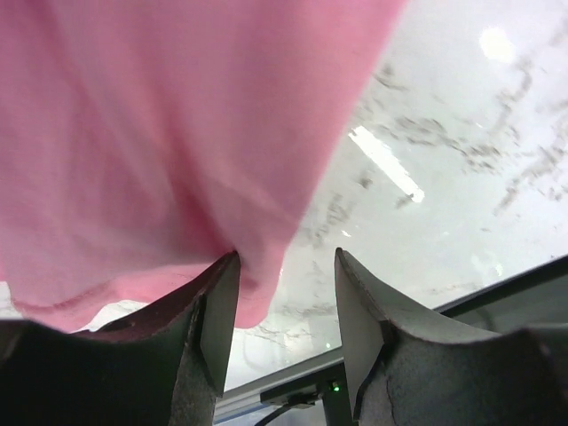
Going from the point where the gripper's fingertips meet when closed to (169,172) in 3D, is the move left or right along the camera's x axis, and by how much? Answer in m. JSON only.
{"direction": "left", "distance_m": 0.039}

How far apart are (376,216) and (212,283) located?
0.09 m

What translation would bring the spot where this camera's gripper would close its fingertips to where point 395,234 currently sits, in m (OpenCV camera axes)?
(0.055, -0.008, 0.026)

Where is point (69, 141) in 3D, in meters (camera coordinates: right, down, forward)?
(-0.066, -0.022, 0.104)

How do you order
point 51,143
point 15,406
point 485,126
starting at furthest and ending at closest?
point 485,126 → point 51,143 → point 15,406

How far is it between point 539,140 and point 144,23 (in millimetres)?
145

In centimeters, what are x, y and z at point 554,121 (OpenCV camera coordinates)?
(10.0, -3.5, 13.0)

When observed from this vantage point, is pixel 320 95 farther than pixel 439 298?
No

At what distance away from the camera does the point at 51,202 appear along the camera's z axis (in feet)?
0.39

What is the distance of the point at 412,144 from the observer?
0.13 meters

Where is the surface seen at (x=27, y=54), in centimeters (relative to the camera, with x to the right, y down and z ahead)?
(-6.5, -4.0, 8.6)

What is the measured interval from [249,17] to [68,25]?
1.69 inches

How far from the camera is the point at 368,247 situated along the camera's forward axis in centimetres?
18.1

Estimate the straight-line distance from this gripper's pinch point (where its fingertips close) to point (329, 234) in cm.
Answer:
2.9

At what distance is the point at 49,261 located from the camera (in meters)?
0.14

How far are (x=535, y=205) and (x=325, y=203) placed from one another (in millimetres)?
110

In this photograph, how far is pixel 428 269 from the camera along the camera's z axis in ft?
0.69

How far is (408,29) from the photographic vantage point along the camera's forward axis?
0.10m

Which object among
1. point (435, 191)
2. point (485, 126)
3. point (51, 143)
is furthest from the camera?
point (435, 191)

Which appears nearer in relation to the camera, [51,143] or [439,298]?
[51,143]

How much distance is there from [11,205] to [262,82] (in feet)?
0.31

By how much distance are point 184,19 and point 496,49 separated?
0.296ft

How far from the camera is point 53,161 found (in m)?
0.11

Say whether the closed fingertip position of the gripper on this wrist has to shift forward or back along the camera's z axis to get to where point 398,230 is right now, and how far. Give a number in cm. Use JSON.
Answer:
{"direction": "forward", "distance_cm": 2.3}

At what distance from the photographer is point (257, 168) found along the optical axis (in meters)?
0.12

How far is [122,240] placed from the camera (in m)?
0.14

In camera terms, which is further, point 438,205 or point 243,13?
point 438,205
